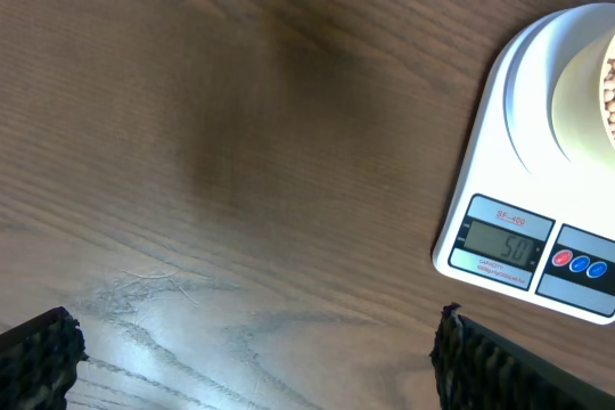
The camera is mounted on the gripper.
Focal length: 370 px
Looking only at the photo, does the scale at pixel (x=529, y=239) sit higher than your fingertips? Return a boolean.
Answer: True
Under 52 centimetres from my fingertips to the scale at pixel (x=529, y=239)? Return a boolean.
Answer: True
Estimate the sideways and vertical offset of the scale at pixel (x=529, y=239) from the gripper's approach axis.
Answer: Right by 19.4 centimetres and down by 6.6 centimetres
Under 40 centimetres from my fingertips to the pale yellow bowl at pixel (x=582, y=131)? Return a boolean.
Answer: True
